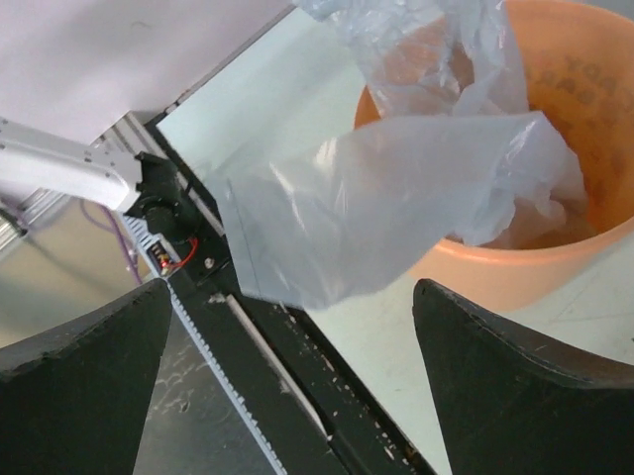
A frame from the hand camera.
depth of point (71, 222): 75 cm
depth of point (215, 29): 78 cm
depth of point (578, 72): 40 cm
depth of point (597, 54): 37 cm
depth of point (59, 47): 67 cm
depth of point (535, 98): 45 cm
